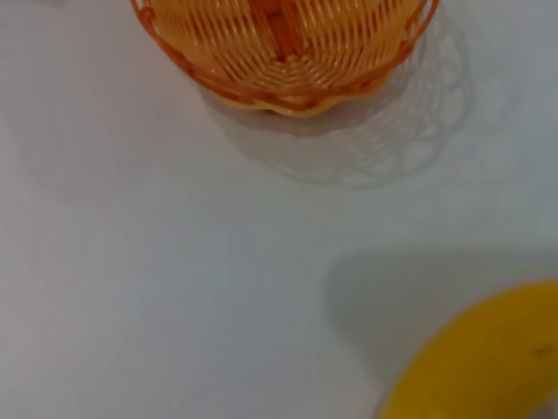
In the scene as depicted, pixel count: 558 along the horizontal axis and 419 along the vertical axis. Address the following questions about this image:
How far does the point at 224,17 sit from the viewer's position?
0.26m

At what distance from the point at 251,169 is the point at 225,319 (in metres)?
0.06

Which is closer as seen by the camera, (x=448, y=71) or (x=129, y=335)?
(x=129, y=335)

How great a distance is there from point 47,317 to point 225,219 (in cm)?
7.3

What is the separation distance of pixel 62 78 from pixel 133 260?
0.10 metres

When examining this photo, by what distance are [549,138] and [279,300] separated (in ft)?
0.43

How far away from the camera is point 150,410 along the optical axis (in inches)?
7.74

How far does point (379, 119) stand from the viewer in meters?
0.24

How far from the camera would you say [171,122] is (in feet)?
0.81

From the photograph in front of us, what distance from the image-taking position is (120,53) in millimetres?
264

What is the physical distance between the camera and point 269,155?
0.783ft

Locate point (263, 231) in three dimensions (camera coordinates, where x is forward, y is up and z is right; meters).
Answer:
(0.224, -0.008, -0.006)

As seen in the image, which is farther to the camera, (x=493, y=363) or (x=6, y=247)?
(x=6, y=247)

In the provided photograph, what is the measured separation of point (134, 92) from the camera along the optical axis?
25.5 cm

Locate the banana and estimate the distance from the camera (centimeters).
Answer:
(484, 374), 18.4 centimeters

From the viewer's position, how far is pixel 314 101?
21.7 cm

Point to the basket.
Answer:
(284, 40)

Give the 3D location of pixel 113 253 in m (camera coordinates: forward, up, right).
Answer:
(0.222, -0.017, -0.063)
